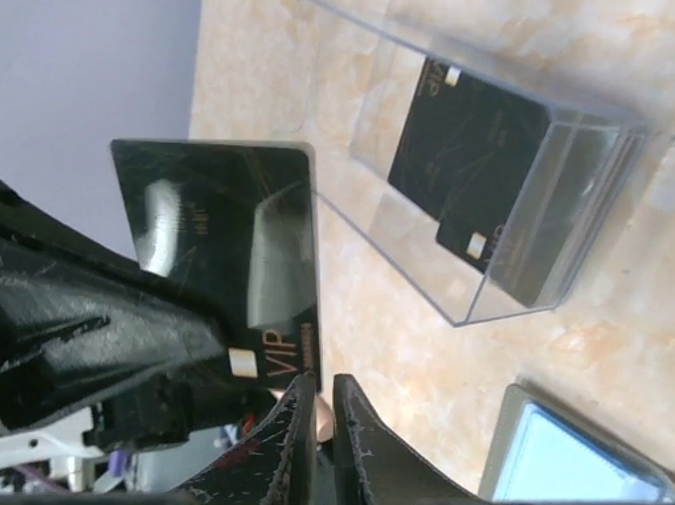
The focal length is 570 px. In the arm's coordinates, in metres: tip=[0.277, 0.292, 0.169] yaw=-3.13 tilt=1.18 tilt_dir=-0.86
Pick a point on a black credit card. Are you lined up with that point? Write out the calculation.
Black credit card: pixel (217, 198)
Spot straight below the gripper: (645, 340)
Offset right in the picture ≈ -0.018 m
Offset up in the picture ≈ 0.048 m
Picture right, in the arm's axes = (cos(yaw), sin(yaw)) = (cos(-3.13), sin(-3.13)) = (-1.000, -0.012)
Picture up, in the arm's axes = (-sin(yaw), cos(yaw)) = (0.012, -1.000)
Move = offset right × picture right + offset up × picture up = -0.018 × (-1.000, -0.012) + 0.048 × (0.012, -1.000) = (0.019, -0.048) m
Goal = tip + move = (0.277, 0.292) + (0.019, -0.048) = (0.296, 0.244) m
Length of the move = √(0.019² + (-0.048)²) = 0.052 m
Lined up (within 0.02 m)? 0.052 ≥ 0.02, so no
